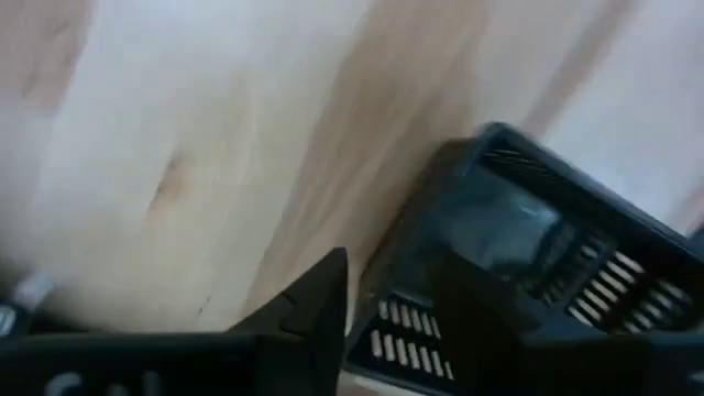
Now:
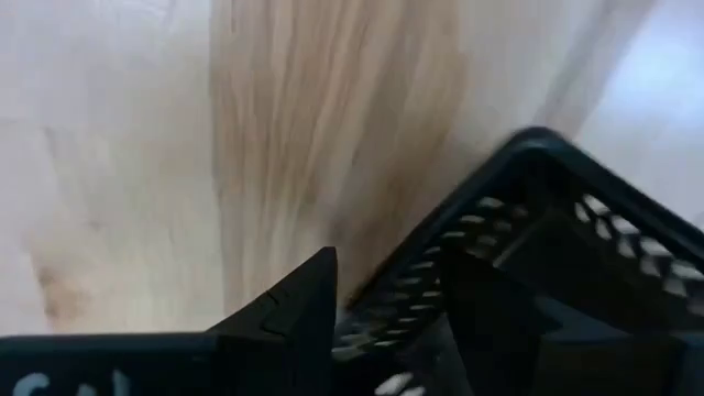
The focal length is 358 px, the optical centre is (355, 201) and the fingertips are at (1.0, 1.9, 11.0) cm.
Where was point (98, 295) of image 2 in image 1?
[199, 187]
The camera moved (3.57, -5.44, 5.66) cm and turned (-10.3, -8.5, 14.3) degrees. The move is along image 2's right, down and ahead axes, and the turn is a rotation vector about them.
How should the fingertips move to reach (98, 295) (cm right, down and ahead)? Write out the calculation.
Match in image 1: (199, 187)
Lens distortion: small
Without the rotation = (199, 187) rotated by (10.3, 8.5, -14.3) degrees = (250, 156)
Parallax in x = 250 - 98 = 152 px
Pixels from centre = 250 - 355 = -105 px
Depth = (focal length × move right - pixels from centre × move ahead) / parallax = (358 × 3.57 - (-105) × 5.66) / 152 = (1278.06 - (-594.3)) / 152 = 1872.36 / 152 = 12.3 cm
Right of the camera ≈ -9.0 cm
Down from the camera ≈ 3.3 cm
Offset = (right, down, depth) - fingertips = (-9.0, 3.3, 12.3) - (1.0, 1.9, 11.0) = (-10.0, 1.4, 1.3) cm
Is that point where the fingertips would close? no
